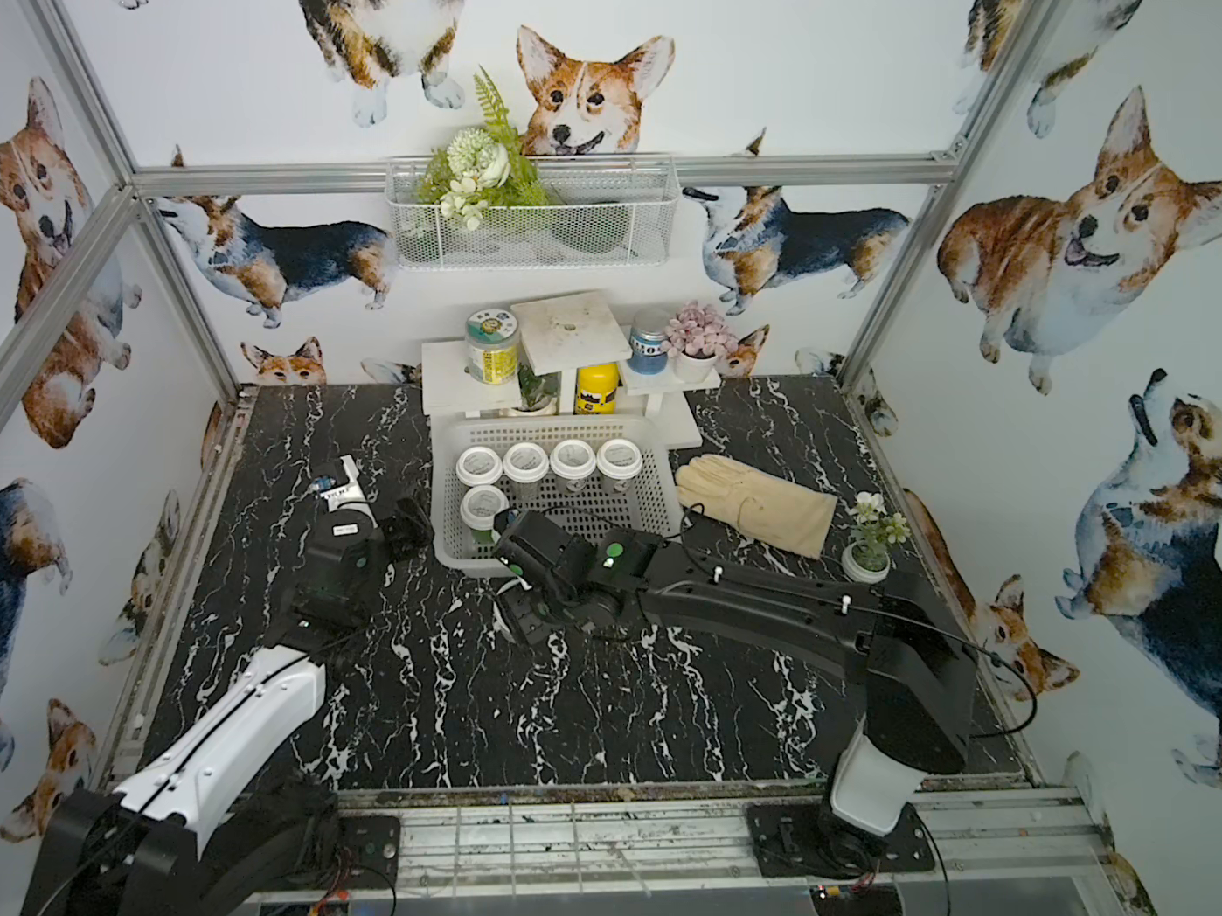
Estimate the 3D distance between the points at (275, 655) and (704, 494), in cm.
72.3
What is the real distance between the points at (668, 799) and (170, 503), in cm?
86.3
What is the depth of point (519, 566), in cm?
64.4
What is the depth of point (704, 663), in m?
0.899
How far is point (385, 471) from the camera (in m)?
1.113
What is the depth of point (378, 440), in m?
1.161
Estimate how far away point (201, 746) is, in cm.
47.8
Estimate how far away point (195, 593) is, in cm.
97.3
